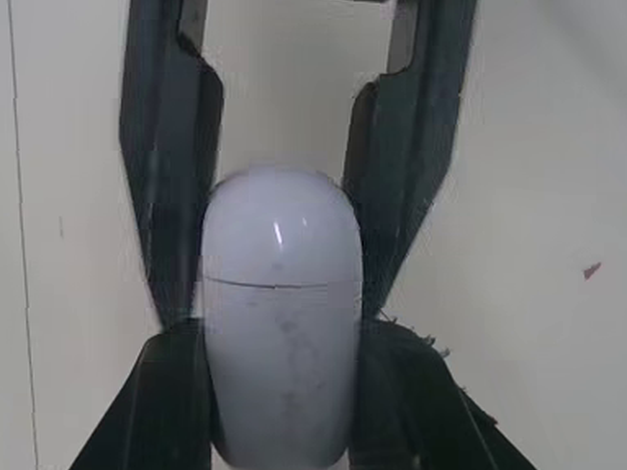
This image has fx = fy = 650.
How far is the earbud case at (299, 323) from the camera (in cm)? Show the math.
True span ≈ 2.0 cm
Edges: (202, 320), (359, 326)
Span in pixels = √((359 - 202)² + (326 - 320)²) = 157 px
Distance = focal length · true span / span in pixels = 650 · 2.0 / 157 = 8.3 cm
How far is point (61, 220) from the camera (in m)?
0.319
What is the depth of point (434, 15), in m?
0.105
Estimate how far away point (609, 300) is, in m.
0.207
